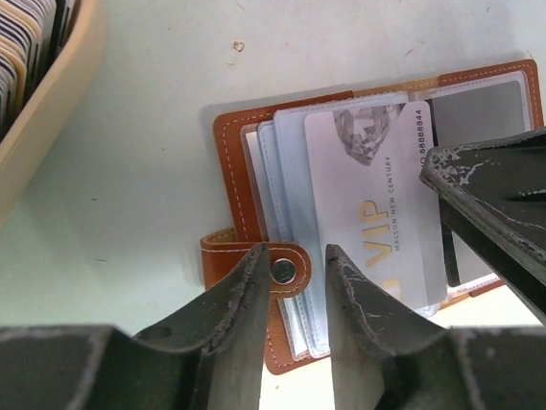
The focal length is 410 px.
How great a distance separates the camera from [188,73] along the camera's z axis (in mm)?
149

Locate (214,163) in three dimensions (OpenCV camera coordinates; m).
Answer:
(-0.021, -0.015, 0.154)

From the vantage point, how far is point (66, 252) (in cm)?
14.3

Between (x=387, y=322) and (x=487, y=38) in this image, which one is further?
(x=487, y=38)

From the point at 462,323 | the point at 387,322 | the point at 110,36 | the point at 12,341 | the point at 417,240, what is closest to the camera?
the point at 12,341

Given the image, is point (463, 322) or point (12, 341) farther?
point (463, 322)

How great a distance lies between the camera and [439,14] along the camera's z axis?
175 millimetres

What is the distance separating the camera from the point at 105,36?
13.5cm

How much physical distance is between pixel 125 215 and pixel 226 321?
0.081m

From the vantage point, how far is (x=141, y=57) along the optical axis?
14.4cm

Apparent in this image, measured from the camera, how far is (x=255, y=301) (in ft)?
0.346

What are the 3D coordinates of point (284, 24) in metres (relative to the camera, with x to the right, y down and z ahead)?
(0.005, -0.069, 0.157)

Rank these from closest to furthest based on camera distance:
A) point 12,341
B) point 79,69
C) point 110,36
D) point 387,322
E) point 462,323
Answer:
point 12,341 → point 387,322 → point 79,69 → point 110,36 → point 462,323

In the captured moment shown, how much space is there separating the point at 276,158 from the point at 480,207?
72 mm

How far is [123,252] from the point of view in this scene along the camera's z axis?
148 mm

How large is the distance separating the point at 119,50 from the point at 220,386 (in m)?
0.120

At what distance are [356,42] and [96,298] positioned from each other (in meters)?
0.138

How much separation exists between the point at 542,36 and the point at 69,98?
210 mm

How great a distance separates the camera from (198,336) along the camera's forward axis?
7.1 cm

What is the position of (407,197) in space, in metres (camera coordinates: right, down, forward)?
(0.055, -0.003, 0.166)

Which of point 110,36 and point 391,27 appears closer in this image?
point 110,36

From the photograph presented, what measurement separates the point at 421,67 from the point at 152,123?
0.376 ft

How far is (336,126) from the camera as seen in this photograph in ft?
0.504
